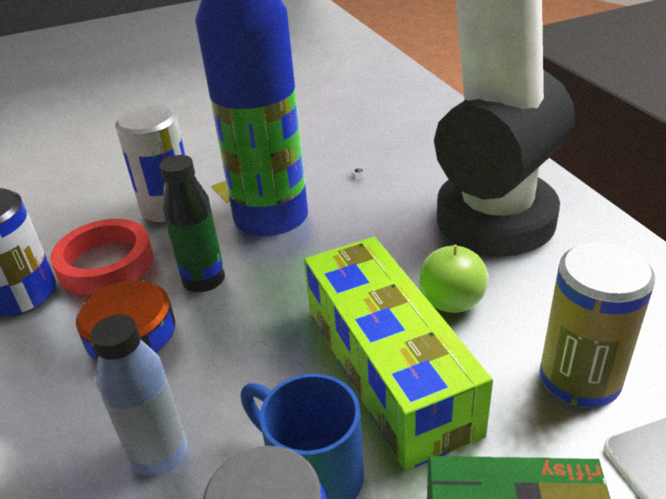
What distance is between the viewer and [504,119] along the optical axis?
23.73 inches

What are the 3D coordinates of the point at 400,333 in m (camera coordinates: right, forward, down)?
(0.052, 0.516, 0.065)

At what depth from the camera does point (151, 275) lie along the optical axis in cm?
70.2

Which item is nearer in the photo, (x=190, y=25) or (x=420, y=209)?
(x=420, y=209)

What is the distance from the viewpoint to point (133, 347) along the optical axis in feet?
1.459

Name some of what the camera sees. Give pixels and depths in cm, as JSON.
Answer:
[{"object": "can", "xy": [594, 323], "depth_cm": 47.5}, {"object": "box", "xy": [398, 353], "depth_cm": 50.0}]

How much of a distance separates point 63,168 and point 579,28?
1449mm

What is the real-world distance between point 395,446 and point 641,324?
0.660 ft

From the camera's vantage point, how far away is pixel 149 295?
2.042 feet

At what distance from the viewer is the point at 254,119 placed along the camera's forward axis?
2.154 feet

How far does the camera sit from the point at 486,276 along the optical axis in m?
0.607

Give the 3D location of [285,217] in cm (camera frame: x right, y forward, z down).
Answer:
(-5.3, 73.5, -3.5)

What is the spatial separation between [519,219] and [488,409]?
250 mm

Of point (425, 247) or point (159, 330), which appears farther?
point (425, 247)

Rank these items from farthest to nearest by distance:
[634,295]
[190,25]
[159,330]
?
[190,25], [159,330], [634,295]

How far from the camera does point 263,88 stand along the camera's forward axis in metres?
0.640

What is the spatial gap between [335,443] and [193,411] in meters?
0.171

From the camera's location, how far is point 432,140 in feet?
2.923
